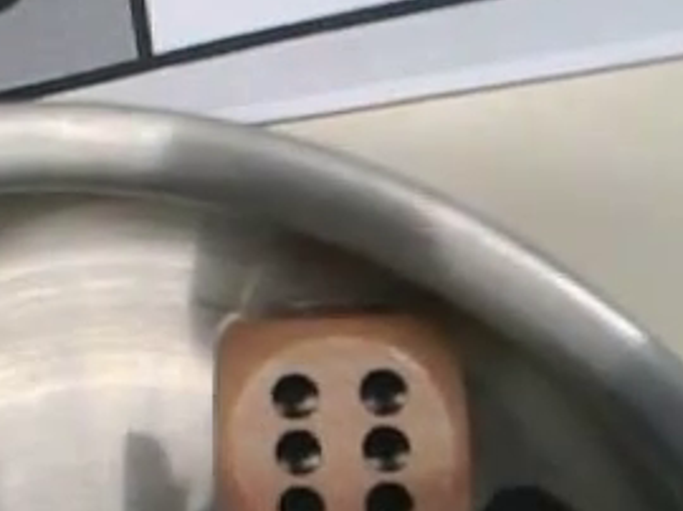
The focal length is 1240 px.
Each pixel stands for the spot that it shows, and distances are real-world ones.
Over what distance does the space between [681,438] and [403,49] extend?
2.59 inches

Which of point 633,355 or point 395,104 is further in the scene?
point 395,104

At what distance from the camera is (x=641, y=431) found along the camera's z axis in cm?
12.8

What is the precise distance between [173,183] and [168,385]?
2.04 inches

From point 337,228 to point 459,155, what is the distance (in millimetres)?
46

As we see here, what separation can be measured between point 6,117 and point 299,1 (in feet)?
0.173

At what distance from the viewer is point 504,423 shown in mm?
167

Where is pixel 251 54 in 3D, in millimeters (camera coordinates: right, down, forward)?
(-12, -27, 168)

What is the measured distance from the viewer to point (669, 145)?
16.9 cm

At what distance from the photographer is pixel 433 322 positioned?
0.152 metres

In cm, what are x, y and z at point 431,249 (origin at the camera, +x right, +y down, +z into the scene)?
(0.9, -0.1, 12.6)

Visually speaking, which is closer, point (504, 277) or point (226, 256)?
point (504, 277)

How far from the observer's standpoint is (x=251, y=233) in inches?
6.61

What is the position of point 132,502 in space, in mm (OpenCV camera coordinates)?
(-29, 35, 174)

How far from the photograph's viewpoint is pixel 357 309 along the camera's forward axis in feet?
0.500

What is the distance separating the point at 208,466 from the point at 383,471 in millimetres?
39

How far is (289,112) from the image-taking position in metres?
0.168

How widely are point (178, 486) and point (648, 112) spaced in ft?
0.262

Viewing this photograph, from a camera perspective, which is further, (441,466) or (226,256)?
(226,256)

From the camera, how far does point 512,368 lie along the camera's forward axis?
16.0 centimetres

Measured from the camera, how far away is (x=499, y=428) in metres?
0.168
